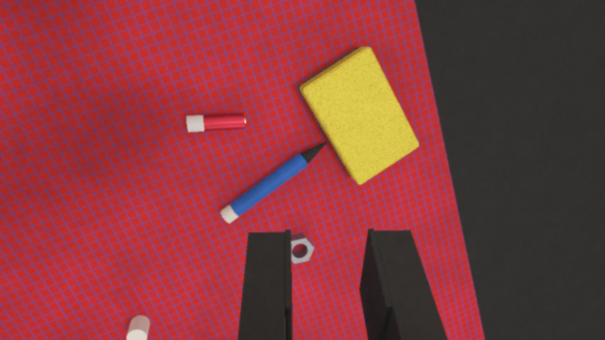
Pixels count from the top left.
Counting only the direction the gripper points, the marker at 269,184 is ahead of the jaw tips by 23.8 centimeters.
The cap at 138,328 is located 35.9 centimeters from the end effector's fingertips.
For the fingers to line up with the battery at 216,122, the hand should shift 7.4 centimeters left.
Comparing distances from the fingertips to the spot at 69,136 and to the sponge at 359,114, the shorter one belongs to the sponge at 359,114.
